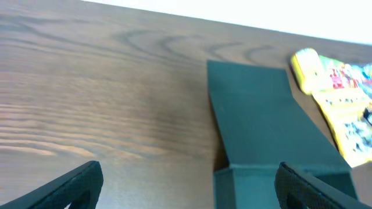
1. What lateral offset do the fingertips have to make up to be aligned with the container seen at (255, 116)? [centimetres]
13.0 centimeters right
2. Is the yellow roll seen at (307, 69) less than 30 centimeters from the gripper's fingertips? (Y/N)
N
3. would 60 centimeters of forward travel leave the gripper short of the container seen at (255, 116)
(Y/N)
N
